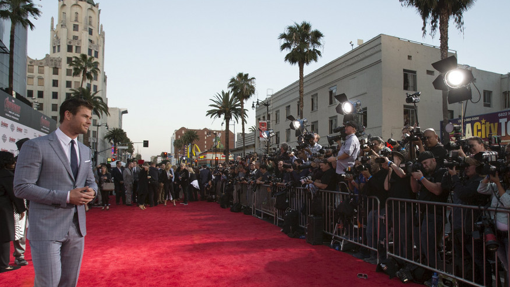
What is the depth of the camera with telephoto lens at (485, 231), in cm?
359.2
